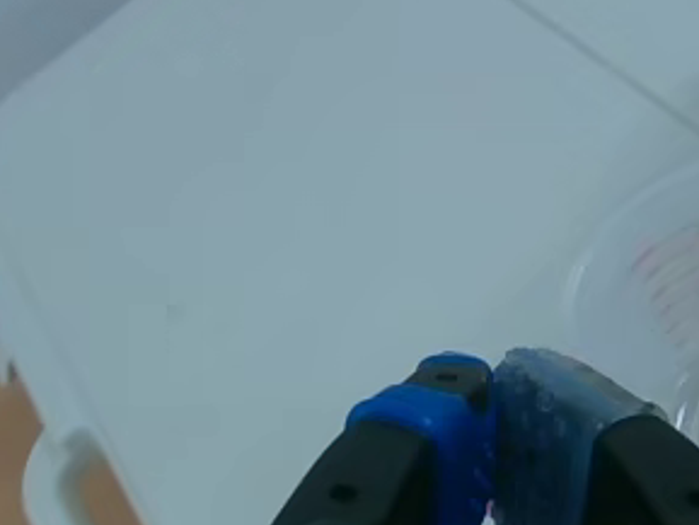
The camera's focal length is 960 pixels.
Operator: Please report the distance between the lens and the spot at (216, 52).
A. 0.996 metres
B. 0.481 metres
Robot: B. 0.481 metres
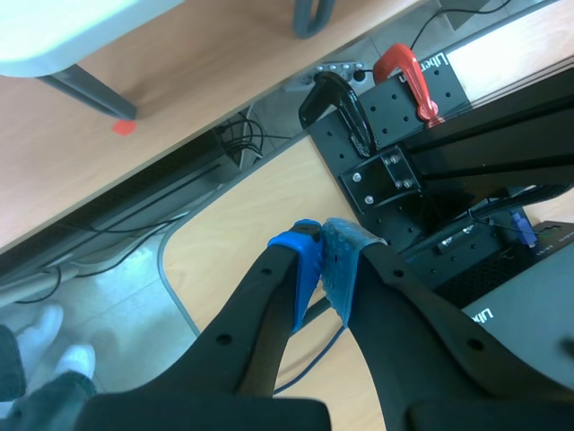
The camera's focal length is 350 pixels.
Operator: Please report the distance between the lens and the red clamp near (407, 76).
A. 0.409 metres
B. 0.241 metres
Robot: A. 0.409 metres
